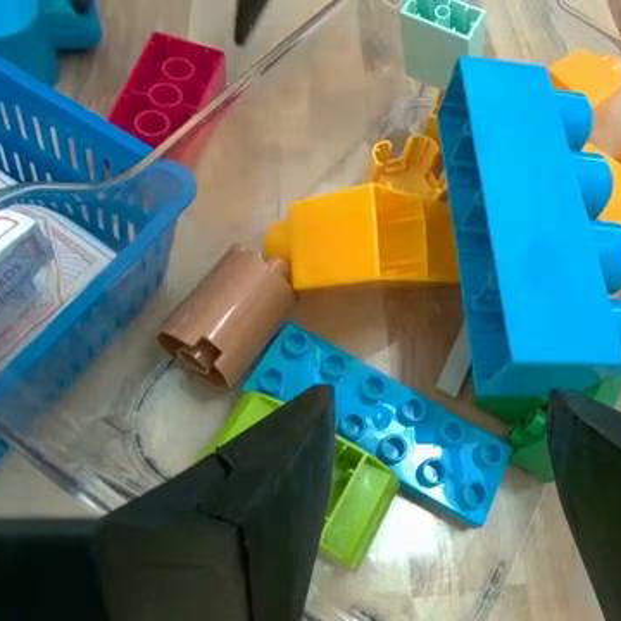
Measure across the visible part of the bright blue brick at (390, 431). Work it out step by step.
Real size: about 9.6 cm
Edge pixels: (260, 358), (495, 491)
Size in pixels = sqrt((495 - 260)^2 + (491 - 358)^2) = 270 px
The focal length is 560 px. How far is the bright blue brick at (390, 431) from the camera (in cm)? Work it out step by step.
Distance = focal length * real size / size in pixels = 560 * 9.6 / 270 = 19.9 cm
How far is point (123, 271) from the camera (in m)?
0.159
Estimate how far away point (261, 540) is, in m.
0.064
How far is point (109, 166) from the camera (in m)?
0.183
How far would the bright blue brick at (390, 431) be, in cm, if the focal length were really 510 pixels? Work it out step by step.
Distance = focal length * real size / size in pixels = 510 * 9.6 / 270 = 18.1 cm
